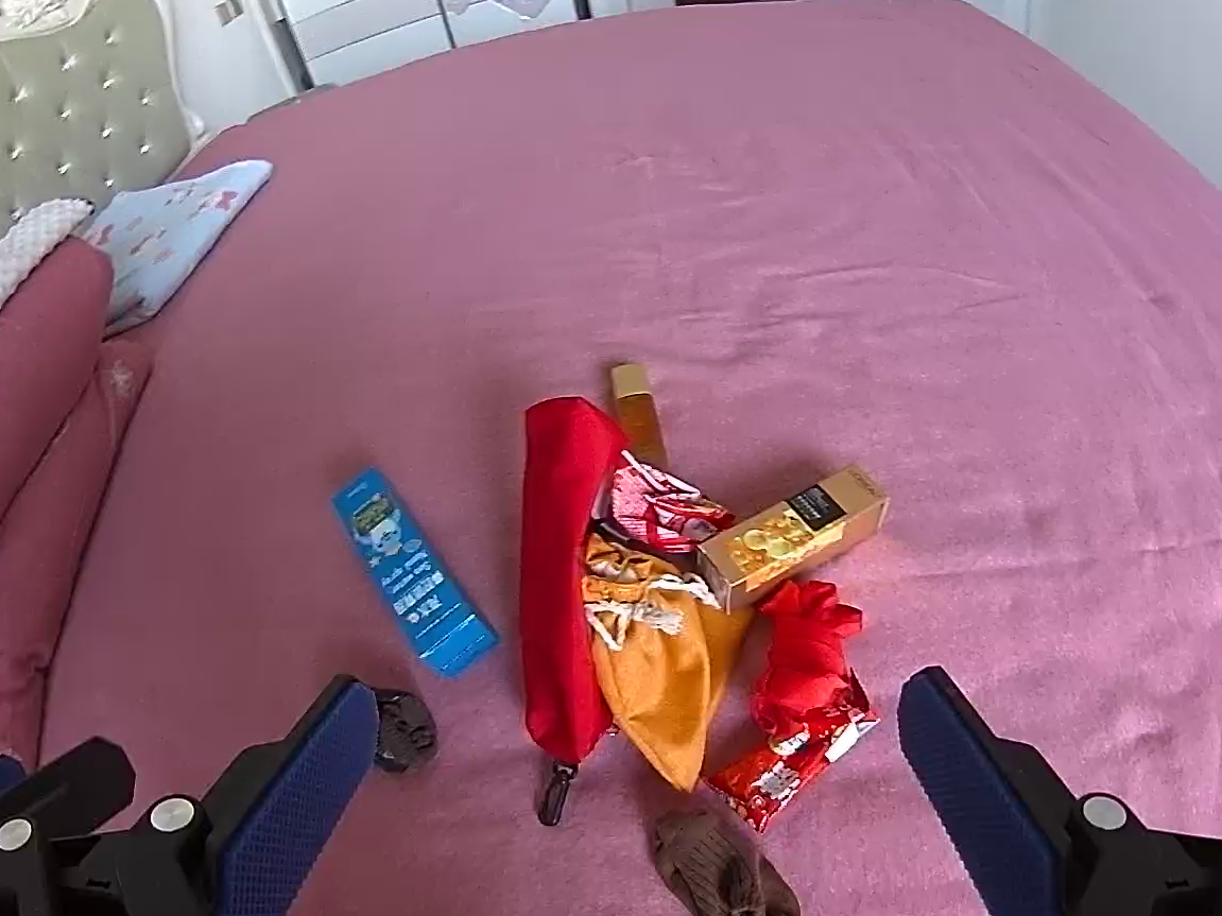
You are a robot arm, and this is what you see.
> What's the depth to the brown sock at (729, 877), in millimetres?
~294 millimetres
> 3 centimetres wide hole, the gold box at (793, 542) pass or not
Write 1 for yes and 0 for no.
0
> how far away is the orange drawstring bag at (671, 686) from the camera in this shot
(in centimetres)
~35.4 centimetres
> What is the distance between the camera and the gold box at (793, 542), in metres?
~0.375 metres
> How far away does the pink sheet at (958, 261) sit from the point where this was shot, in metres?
~0.555 metres
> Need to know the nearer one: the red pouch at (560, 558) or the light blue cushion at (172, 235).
the red pouch
